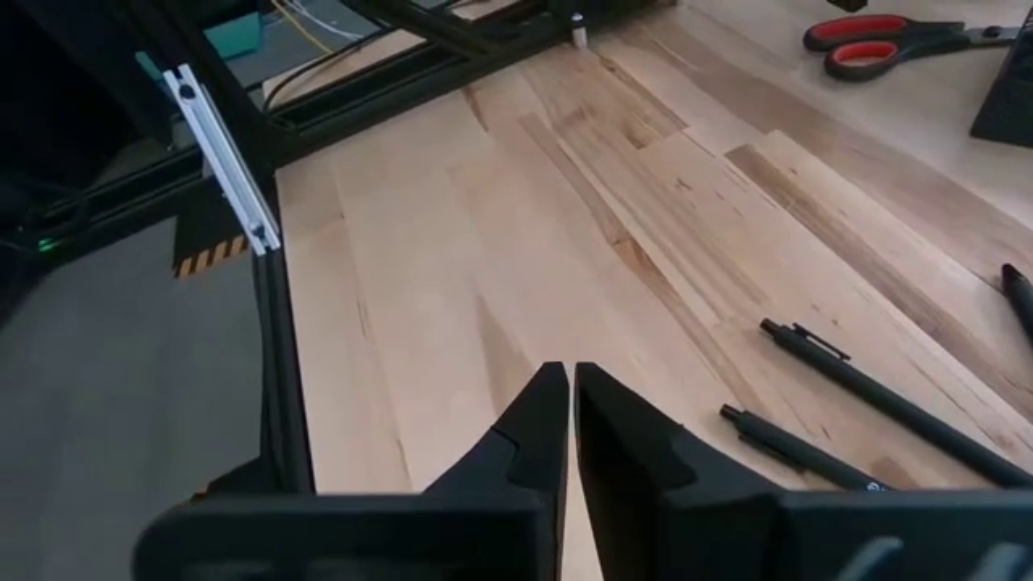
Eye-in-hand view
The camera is 25.2 centimetres above the table.
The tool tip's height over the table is 15.4 centimetres.
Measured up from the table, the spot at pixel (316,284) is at 0.0 centimetres.
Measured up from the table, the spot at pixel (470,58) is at 2.2 centimetres.
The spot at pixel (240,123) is 5.1 centimetres above the table.
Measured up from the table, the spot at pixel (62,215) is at 2.1 centimetres.
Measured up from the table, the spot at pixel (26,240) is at 2.2 centimetres.
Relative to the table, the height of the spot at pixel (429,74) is 1.6 centimetres.
